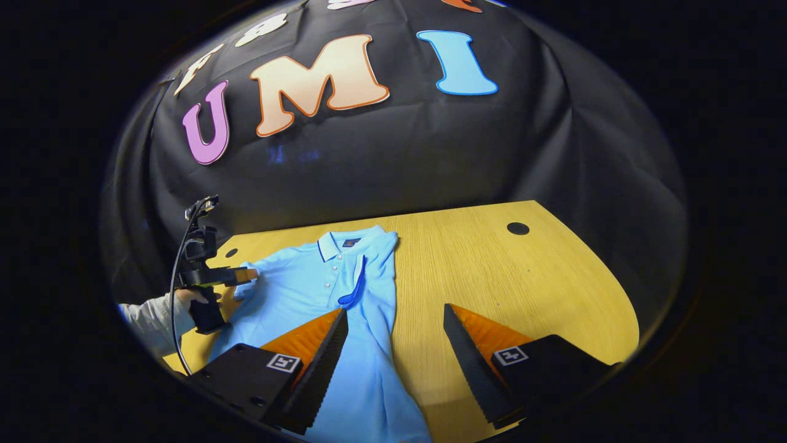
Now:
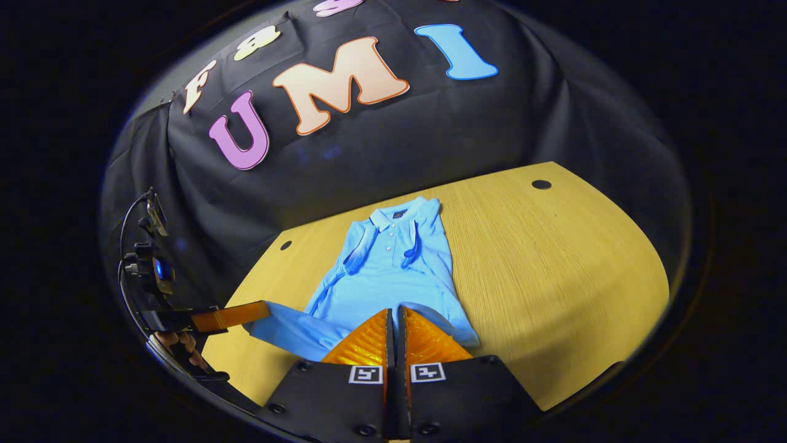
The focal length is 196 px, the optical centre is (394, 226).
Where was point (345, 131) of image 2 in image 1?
[306, 138]
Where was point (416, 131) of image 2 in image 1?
[386, 147]
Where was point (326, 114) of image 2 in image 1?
[289, 116]
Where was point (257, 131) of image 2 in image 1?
[221, 125]
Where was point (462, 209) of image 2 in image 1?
[421, 249]
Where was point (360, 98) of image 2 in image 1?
[330, 102]
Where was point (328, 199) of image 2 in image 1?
[280, 210]
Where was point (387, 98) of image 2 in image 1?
[360, 105]
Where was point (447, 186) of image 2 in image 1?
[410, 217]
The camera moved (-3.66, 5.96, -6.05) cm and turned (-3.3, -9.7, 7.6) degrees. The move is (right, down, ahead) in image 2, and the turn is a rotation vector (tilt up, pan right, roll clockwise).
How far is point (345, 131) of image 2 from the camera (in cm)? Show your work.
Same point in image 1: (306, 138)
Lens distortion: too large to triangulate
Estimated depth ≈ 48.4 cm
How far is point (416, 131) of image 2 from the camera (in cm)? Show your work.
Same point in image 1: (386, 147)
Lens distortion: too large to triangulate
Estimated depth ≈ 48.0 cm
